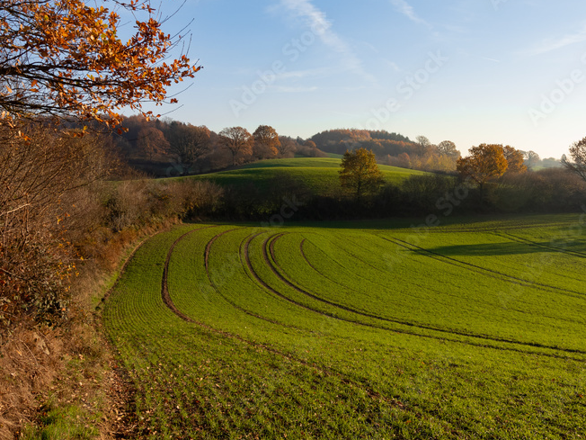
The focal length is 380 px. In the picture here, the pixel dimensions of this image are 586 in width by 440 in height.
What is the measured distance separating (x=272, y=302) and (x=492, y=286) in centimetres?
2088

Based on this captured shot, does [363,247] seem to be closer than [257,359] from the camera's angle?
No

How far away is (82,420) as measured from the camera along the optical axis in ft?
29.5

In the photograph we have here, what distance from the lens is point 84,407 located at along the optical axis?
985cm

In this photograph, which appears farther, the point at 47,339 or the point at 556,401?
the point at 47,339

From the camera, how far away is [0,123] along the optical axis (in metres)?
7.64

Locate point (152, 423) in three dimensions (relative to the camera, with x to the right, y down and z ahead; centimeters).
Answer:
(-360, 532, 992)

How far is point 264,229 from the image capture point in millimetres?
58016

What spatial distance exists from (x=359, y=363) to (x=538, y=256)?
40570mm

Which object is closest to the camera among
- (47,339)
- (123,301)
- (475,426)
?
(475,426)

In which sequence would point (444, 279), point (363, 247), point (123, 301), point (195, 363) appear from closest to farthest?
1. point (195, 363)
2. point (123, 301)
3. point (444, 279)
4. point (363, 247)

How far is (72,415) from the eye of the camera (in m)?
8.91

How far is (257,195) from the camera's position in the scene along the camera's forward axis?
7314cm

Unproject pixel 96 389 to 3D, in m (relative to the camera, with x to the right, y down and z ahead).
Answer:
(-5.75, 5.07, 11.58)

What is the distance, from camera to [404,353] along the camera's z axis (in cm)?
1633

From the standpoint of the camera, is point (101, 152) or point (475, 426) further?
point (101, 152)

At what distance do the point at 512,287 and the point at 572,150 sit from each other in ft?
190

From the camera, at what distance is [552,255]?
4423 centimetres

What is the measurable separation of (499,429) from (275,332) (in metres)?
14.1

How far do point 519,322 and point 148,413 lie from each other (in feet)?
77.7

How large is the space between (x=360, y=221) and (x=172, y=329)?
167 feet

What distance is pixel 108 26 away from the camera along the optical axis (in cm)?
699

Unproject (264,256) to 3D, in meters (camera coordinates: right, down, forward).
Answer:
(-3.01, 4.43, 43.88)
